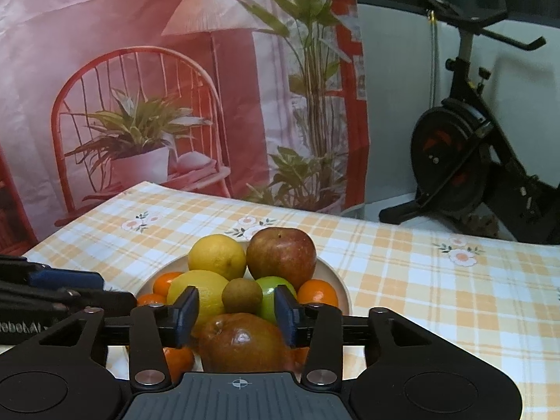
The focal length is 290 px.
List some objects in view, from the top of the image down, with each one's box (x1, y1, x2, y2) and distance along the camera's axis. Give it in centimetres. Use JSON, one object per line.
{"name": "red apple", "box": [246, 227, 317, 292], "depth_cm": 24.6}
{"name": "yellow lemon", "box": [188, 234, 246, 280], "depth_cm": 26.4}
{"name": "round plate", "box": [136, 241, 351, 315], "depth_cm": 26.5}
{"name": "yellow lemon", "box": [167, 270, 228, 336], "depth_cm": 22.1}
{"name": "orange fruit", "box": [153, 272, 182, 298], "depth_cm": 26.3}
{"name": "green apple", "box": [256, 276, 296, 324], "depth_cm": 22.3}
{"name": "brown kiwi", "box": [222, 278, 263, 314], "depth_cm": 20.2}
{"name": "orange fruit", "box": [297, 279, 338, 307], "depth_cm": 23.0}
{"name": "orange fruit", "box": [137, 293, 166, 306], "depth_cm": 24.3}
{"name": "orange fruit", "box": [163, 346, 195, 383], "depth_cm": 19.0}

